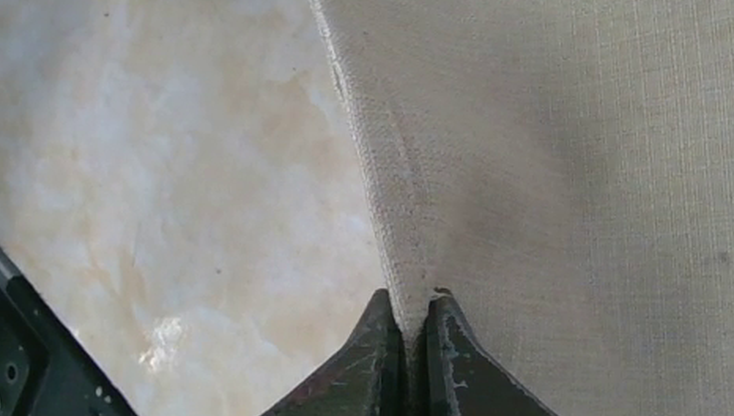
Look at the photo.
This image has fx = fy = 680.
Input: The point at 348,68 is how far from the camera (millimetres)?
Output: about 156 mm
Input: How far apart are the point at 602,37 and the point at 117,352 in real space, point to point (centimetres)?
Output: about 23.7 cm
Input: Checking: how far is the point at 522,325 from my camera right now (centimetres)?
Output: about 16.9 cm
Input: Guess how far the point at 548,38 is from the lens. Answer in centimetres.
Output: about 18.7 cm
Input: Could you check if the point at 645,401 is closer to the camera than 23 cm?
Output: yep
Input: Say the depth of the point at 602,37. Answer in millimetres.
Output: about 180 mm
